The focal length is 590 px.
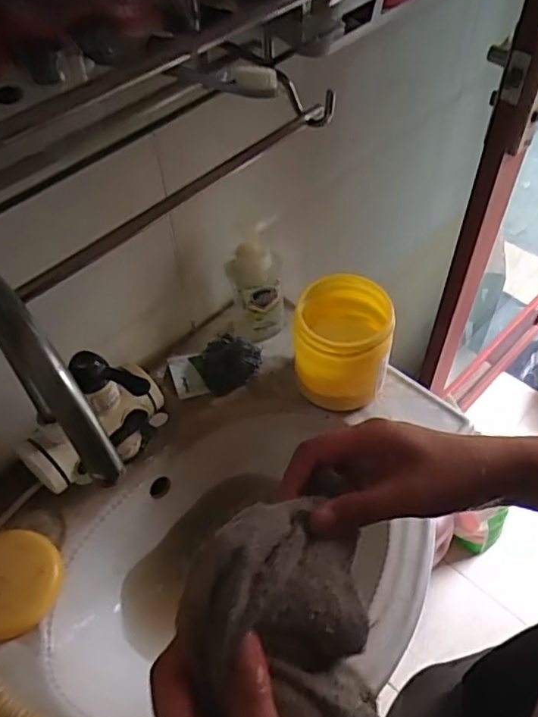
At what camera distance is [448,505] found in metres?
0.321

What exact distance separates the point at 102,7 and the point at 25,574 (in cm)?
49.3

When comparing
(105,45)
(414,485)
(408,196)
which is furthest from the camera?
(408,196)

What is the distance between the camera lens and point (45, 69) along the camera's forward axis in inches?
16.72

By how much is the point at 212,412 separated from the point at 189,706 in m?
0.467

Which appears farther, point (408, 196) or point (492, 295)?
point (492, 295)

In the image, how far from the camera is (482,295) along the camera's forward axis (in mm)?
1611

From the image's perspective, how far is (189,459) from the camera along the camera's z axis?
0.702 metres

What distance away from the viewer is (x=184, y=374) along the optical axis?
74.7cm

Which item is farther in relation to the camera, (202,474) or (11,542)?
(202,474)

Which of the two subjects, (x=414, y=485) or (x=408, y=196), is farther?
(x=408, y=196)

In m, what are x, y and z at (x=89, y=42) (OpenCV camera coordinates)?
(-0.124, -0.218, 0.428)

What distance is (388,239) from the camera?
4.349ft

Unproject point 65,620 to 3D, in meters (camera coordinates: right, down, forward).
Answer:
(-0.204, 0.263, 0.582)

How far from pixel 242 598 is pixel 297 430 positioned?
0.459 m

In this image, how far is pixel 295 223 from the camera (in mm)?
1217

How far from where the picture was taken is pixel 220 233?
70.9 centimetres

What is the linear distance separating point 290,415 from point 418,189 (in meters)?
0.680

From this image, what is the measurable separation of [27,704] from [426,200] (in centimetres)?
109.0

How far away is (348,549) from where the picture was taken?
312 mm

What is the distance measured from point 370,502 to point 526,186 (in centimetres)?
225.8

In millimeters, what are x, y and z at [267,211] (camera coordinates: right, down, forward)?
(-3, -285, 1183)

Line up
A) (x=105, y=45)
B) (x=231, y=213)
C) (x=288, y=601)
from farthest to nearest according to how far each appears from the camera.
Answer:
(x=231, y=213), (x=105, y=45), (x=288, y=601)
